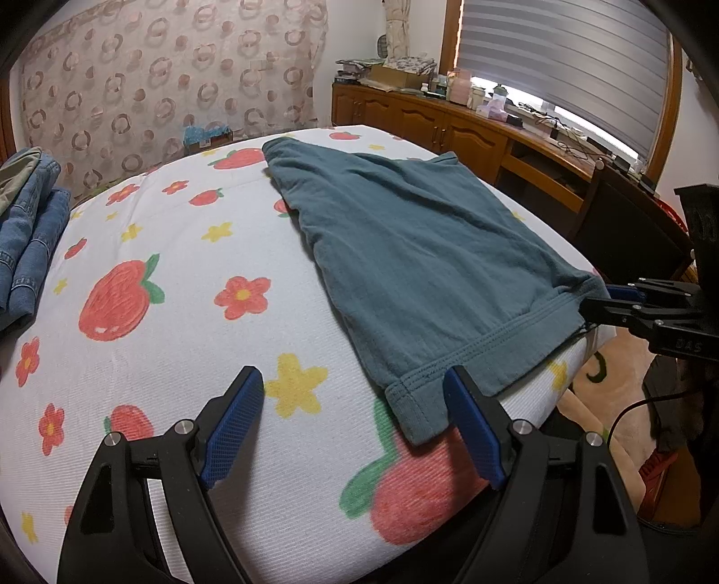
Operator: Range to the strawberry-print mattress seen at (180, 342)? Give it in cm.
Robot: 13.2 centimeters.
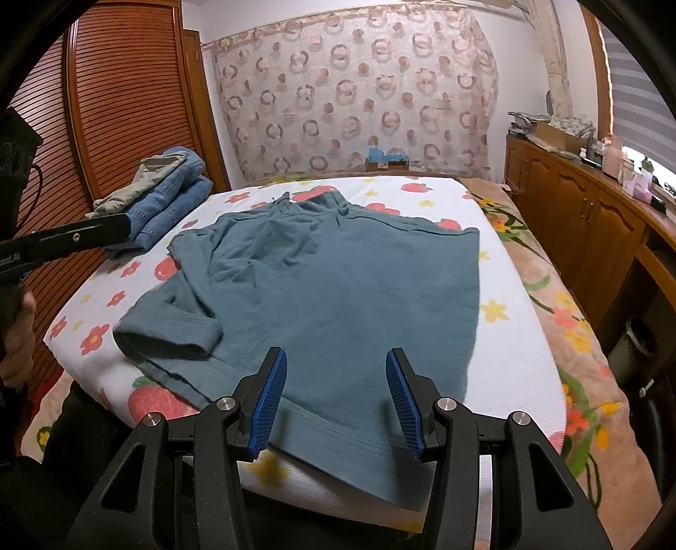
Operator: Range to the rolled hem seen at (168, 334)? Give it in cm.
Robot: 17.4 centimeters.
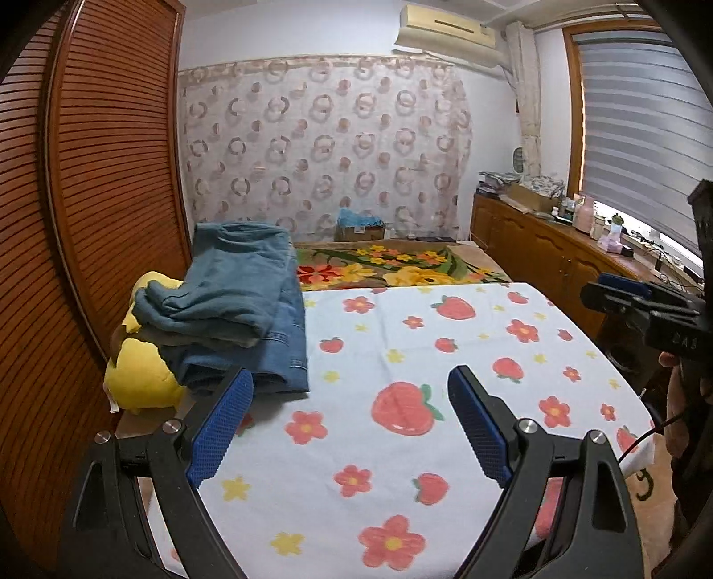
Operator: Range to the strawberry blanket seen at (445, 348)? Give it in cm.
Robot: 38.9 centimeters.
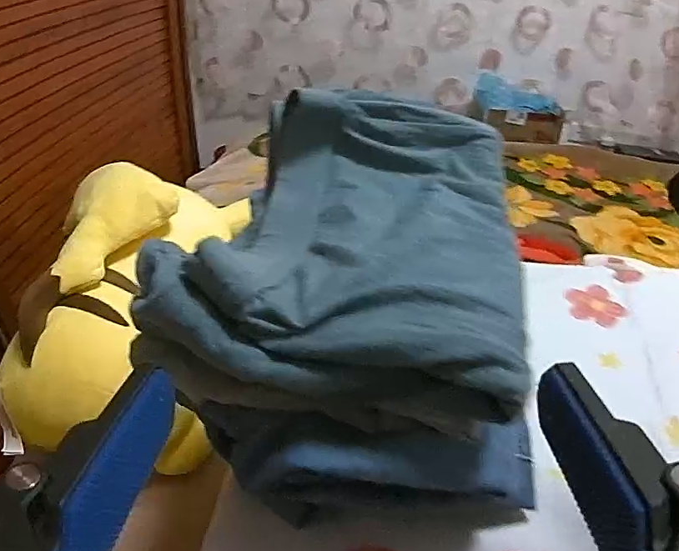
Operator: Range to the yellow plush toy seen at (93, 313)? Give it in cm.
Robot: 45.5 centimeters.
